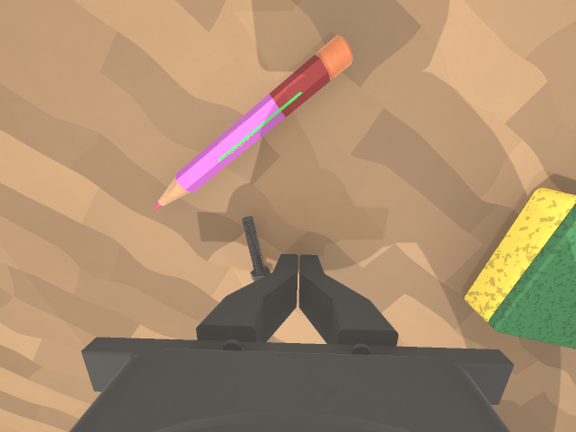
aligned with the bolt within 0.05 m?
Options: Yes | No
Yes

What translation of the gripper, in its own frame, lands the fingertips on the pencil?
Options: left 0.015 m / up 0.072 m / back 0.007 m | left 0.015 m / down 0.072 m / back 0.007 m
left 0.015 m / up 0.072 m / back 0.007 m

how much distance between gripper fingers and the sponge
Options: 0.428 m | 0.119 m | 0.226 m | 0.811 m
0.119 m

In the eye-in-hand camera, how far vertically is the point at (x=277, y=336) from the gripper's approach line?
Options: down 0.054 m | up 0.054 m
down 0.054 m

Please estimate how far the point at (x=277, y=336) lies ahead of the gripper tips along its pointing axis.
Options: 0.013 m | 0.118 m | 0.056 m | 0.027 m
0.013 m

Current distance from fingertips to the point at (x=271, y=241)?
0.021 m.

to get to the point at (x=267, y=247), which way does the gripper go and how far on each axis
Left 0.017 m / up 0.010 m / forward 0.008 m.

